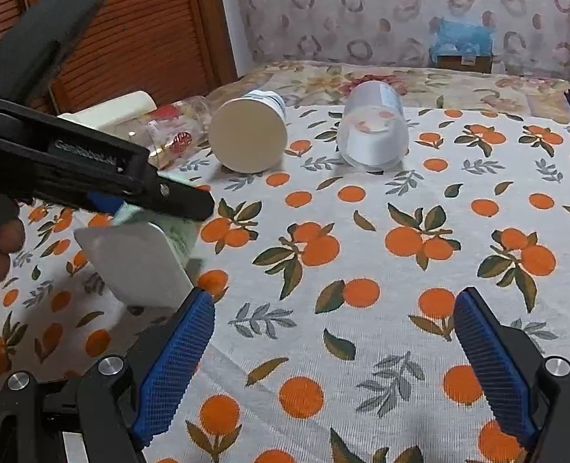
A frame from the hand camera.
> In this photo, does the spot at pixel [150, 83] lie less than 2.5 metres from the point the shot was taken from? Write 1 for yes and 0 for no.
1
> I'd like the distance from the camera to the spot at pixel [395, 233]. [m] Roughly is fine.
0.23
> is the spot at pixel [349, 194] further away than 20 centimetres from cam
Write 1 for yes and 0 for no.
1
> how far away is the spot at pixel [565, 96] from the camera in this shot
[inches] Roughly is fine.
36
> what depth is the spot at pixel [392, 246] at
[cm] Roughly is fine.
22
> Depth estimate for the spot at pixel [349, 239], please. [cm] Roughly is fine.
23
